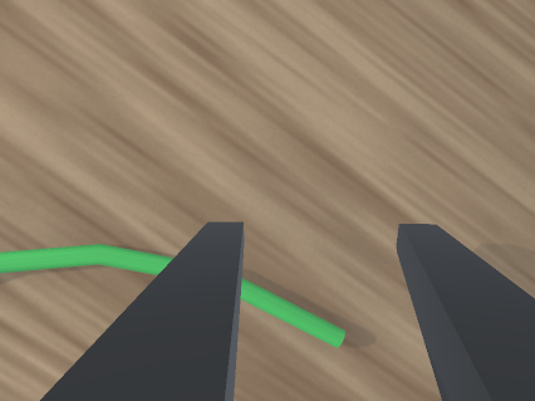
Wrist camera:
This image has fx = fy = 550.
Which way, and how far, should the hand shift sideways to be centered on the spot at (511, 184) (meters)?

right: 0.056

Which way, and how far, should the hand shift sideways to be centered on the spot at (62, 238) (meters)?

left: 0.057

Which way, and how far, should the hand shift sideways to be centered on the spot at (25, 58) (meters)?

left: 0.066

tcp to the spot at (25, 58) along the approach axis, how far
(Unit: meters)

0.039

